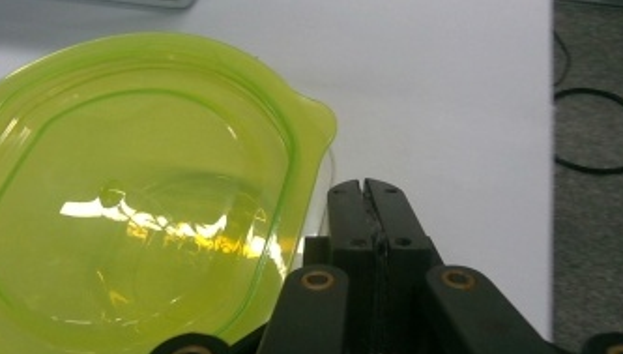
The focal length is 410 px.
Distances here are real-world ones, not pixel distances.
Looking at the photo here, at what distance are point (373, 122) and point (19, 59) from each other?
0.19 m

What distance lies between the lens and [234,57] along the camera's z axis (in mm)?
185

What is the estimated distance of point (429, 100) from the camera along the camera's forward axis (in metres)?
0.18

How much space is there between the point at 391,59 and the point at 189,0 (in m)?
0.11

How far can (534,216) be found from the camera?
15.3 centimetres

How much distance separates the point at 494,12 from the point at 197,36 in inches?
5.82

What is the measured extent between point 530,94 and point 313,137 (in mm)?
100

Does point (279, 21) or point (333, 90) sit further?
point (279, 21)

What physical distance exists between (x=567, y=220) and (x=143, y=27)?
2.543 feet

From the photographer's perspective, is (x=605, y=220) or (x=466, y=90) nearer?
(x=466, y=90)

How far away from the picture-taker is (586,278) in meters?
0.68

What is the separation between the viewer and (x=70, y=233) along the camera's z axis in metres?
0.16

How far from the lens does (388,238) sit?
8.2 cm

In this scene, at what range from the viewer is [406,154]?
0.17 m

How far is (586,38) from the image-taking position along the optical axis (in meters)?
0.91

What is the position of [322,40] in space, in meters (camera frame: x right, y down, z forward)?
(0.006, -0.068, 0.205)

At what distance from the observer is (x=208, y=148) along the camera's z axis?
0.577 ft

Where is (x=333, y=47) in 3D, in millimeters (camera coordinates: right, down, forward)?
(11, -63, 202)

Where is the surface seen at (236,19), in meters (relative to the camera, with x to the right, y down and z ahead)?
(-0.039, -0.082, 0.216)

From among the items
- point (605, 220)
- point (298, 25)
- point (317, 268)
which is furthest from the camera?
point (605, 220)

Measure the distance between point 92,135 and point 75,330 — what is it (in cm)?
8.6

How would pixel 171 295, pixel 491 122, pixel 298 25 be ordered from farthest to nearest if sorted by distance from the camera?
1. pixel 298 25
2. pixel 491 122
3. pixel 171 295
